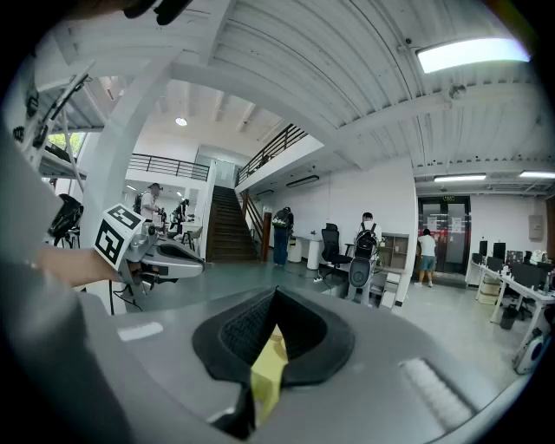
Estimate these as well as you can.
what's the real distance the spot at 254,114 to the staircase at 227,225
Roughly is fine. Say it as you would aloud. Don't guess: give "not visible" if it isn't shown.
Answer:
four hundred eighty-nine centimetres
